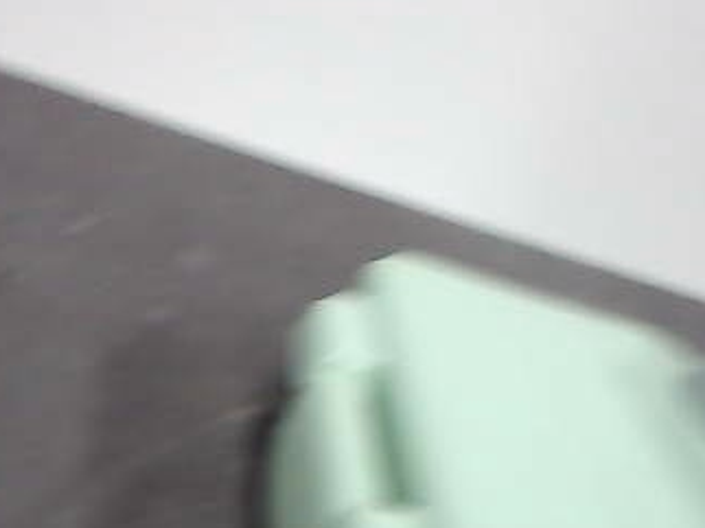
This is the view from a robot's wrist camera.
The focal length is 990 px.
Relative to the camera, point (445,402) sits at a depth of 0.34 metres.
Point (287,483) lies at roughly 0.34 metres from the camera.
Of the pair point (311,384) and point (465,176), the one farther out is point (465,176).
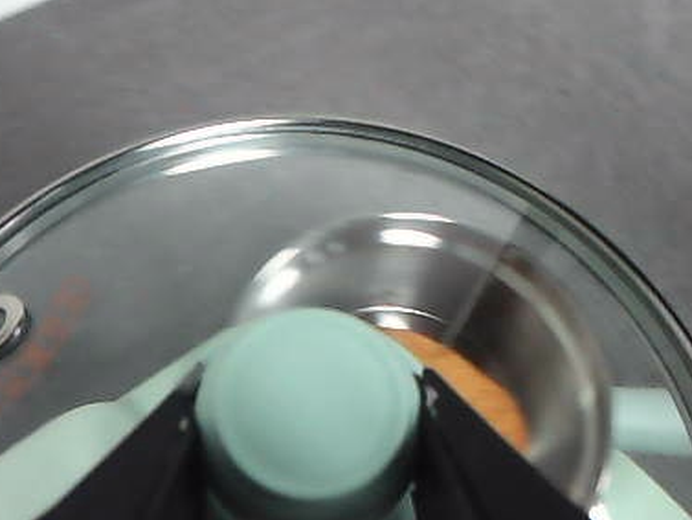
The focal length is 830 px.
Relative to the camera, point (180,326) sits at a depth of 0.17 metres.
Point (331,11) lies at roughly 0.62 metres from the camera.
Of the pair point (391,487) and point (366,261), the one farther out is point (366,261).
